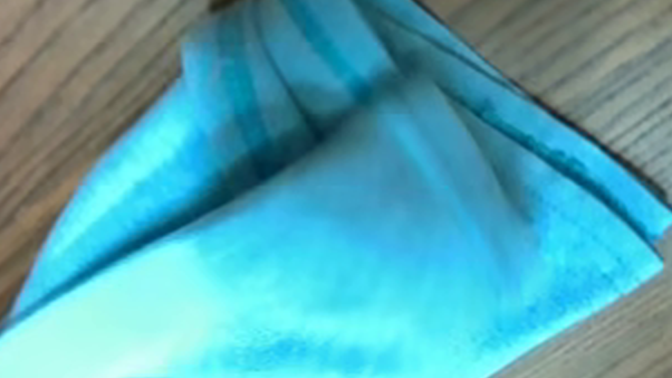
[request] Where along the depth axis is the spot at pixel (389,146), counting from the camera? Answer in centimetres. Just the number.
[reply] 16.8
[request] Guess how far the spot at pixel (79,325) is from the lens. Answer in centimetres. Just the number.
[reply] 20.6
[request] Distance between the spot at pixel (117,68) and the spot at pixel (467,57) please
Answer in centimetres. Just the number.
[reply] 8.9
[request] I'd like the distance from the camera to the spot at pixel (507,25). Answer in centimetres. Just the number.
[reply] 17.8
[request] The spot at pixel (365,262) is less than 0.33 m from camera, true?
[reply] yes
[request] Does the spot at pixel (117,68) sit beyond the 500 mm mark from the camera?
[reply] no
